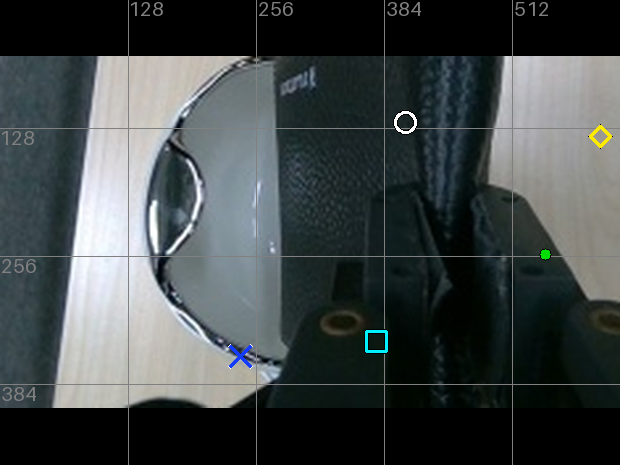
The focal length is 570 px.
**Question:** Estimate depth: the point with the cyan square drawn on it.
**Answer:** 2.8 in

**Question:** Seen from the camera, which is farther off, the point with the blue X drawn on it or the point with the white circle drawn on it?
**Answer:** the point with the blue X drawn on it

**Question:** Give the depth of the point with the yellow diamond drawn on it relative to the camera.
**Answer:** 10.2 in

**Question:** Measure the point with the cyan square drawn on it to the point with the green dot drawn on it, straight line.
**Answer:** 1.2 in

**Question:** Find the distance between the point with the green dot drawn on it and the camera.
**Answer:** 3.2 in

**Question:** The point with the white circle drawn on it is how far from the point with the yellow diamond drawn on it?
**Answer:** 7.5 in

